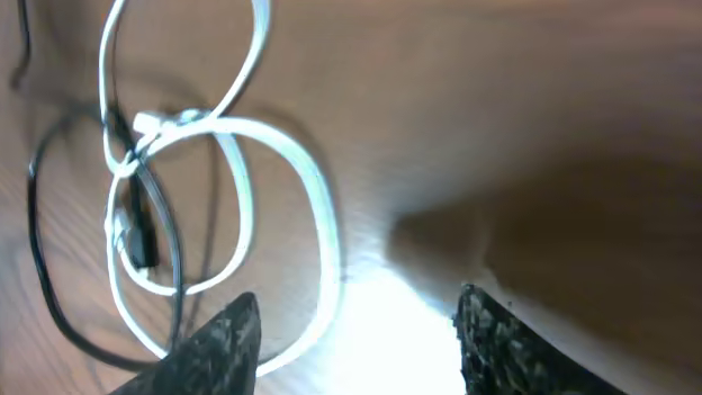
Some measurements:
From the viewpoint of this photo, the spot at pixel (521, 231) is 4 in away.
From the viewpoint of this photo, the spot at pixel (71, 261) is 10 in away.
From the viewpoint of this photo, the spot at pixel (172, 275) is 7 in away.
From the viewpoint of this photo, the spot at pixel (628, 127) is 4 in away.
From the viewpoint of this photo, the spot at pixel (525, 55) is 4 in away.
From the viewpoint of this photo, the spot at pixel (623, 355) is 4 in away.
